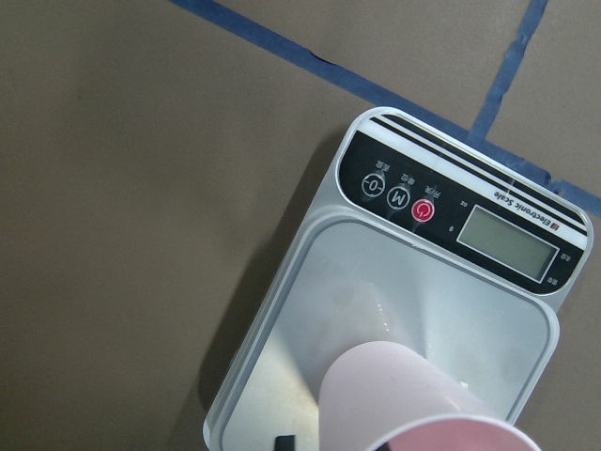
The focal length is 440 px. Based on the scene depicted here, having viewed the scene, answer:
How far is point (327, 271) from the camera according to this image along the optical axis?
214mm

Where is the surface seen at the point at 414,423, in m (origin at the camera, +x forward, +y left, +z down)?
(0.136, -0.035, 0.061)

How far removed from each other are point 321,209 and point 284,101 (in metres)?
0.06

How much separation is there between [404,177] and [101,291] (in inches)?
6.75

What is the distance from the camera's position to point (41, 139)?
22.2cm

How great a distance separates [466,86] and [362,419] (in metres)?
0.18

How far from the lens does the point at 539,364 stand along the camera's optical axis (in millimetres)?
232

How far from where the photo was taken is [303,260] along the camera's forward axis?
8.34 inches

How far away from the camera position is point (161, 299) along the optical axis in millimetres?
239

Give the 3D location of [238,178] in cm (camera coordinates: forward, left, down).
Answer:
(23.2, 3.3, -2.7)

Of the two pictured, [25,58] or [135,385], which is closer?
[25,58]

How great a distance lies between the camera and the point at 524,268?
0.23 metres

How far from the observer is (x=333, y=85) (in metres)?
0.23

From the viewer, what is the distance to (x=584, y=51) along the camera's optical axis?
9.29 inches

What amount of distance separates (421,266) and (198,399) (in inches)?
5.71

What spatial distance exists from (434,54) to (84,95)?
182 millimetres

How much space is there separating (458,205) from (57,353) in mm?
230

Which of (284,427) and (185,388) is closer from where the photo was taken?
(284,427)

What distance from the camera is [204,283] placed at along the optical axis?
9.41 inches

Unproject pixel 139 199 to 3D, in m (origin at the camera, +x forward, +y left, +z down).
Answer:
(0.230, 0.085, -0.015)

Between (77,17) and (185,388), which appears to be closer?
(77,17)
